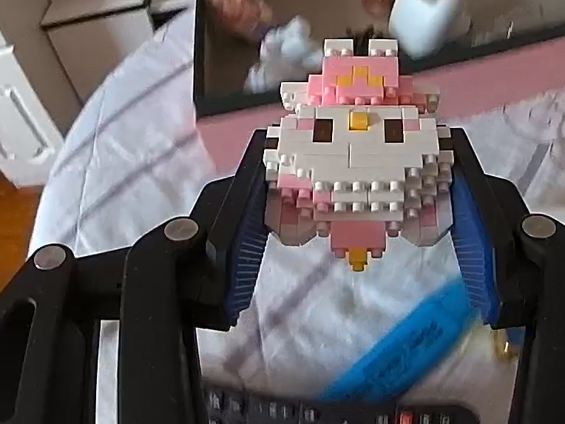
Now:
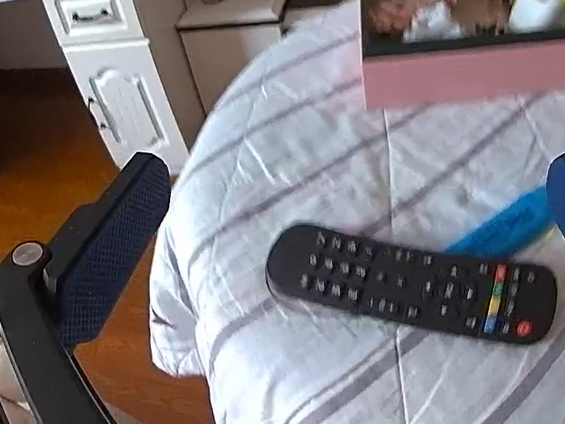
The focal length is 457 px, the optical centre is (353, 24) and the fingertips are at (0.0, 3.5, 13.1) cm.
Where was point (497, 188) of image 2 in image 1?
[391, 283]
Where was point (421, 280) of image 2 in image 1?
out of view
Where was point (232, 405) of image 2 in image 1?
out of view
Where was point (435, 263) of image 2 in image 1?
[321, 418]
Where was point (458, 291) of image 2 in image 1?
out of view
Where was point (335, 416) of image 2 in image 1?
out of view
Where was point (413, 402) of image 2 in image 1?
out of view
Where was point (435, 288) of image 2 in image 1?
out of view
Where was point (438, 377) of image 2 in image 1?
out of view
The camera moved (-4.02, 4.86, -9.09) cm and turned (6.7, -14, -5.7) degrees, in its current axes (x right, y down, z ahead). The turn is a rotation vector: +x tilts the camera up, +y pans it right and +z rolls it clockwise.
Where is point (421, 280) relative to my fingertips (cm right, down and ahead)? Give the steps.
Match in image 1: out of view, so can't triangulate
Depth ≈ 19.6 cm
Right of the camera ≈ 3.3 cm
Down from the camera ≈ 12.5 cm
From the fingertips = (right, down, depth) - fingertips = (3.3, 12.5, 19.6) - (0.0, 3.5, 13.1) = (3.3, 9.0, 6.5) cm
Is that point where the fingertips would close? no
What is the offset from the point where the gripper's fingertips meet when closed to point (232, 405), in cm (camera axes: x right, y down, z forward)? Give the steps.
Match in image 1: out of view, so can't triangulate
Depth ≈ 16.6 cm
Right of the camera ≈ -6.2 cm
Down from the camera ≈ 19.5 cm
From the fingertips = (right, down, depth) - fingertips = (-6.2, 19.5, 16.6) - (0.0, 3.5, 13.1) = (-6.2, 16.0, 3.5) cm
Is that point where the fingertips would close? no
